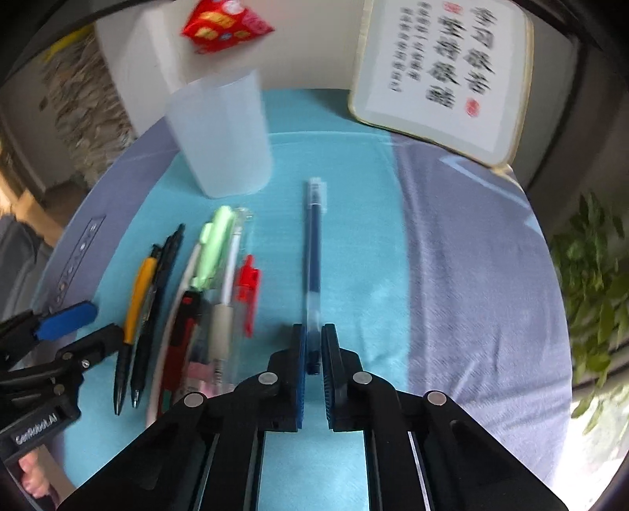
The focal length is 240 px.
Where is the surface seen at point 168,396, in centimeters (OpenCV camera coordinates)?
(-8.2, 7.3, 10.6)

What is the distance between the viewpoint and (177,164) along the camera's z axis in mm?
234

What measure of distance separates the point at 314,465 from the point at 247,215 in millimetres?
167

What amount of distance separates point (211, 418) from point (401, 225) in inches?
6.27

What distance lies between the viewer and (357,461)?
9.0 centimetres

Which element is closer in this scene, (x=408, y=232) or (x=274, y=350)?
(x=274, y=350)

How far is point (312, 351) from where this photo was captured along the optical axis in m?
0.122

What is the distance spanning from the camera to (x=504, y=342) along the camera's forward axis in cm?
11.1

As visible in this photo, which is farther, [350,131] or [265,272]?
[350,131]

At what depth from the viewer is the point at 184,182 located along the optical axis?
0.211 metres

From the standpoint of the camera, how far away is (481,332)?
0.118 meters

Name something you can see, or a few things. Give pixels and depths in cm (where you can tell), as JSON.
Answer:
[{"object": "frosted plastic cup", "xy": [221, 137], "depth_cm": 14.0}, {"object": "potted plant", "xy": [590, 275]}, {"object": "framed calligraphy board", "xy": [440, 74]}, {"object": "blue gel pen", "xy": [313, 251], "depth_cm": 15.3}]

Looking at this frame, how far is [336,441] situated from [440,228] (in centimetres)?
15.4

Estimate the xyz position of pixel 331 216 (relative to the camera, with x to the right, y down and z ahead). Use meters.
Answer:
(0.014, -0.037, 0.170)

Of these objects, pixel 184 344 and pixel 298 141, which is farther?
pixel 298 141

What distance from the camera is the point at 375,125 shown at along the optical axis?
23.4 centimetres

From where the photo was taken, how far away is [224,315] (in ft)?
0.400

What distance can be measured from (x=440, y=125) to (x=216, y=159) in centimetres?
22.3
